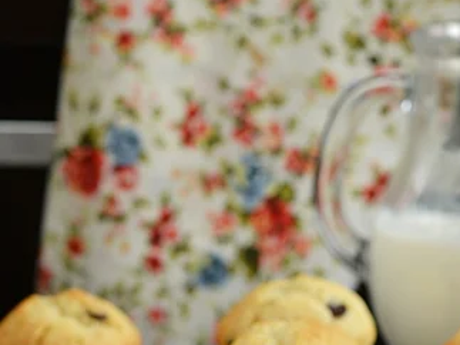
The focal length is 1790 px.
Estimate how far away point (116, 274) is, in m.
1.180
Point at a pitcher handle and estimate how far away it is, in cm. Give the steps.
Position in the image: (336, 168)
Edge pixels: (329, 250), (366, 76)
Size in the image = √((366 − 329)² + (250 − 76)²) = 178 px
Real size ≈ 8.9 cm
Distance from the camera = focal length × real size ÷ size in the image = 1790 × 8.9 ÷ 178 = 89.5 cm
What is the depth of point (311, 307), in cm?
81.5
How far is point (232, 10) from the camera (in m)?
1.173
